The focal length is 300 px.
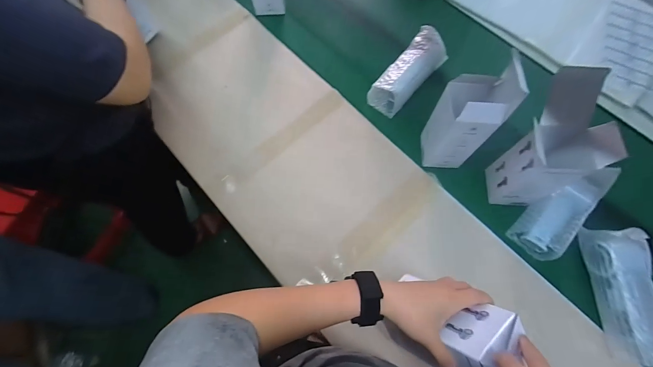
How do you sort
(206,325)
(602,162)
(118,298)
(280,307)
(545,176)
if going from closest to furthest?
(206,325)
(280,307)
(602,162)
(545,176)
(118,298)

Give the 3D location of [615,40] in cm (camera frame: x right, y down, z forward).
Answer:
(70.4, -34.9, 73.5)

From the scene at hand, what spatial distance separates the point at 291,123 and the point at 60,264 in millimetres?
649

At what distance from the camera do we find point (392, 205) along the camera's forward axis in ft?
1.78

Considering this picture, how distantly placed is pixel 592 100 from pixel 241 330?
538 mm

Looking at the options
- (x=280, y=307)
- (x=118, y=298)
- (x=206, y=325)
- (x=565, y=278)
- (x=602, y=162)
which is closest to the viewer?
(x=206, y=325)

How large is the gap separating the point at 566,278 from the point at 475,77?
414mm

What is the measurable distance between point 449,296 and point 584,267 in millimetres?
376

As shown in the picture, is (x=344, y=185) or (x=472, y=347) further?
(x=344, y=185)

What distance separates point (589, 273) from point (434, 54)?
0.49 metres

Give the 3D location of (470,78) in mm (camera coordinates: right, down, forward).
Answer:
(222, -163, 468)

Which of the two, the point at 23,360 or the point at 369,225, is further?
the point at 23,360

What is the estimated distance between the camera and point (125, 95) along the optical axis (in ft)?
1.34

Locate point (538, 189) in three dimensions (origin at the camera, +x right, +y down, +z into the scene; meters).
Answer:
(0.357, 0.011, 0.509)

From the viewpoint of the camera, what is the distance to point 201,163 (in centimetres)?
57.0

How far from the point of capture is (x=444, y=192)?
23.22 inches

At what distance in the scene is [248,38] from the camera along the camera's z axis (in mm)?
698

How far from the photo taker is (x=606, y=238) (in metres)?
0.50

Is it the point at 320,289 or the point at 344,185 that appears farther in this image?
the point at 344,185

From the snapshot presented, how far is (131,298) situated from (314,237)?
0.67m

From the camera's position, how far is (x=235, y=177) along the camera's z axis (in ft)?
1.87

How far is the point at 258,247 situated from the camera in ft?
1.79

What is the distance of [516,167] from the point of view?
19.68 inches
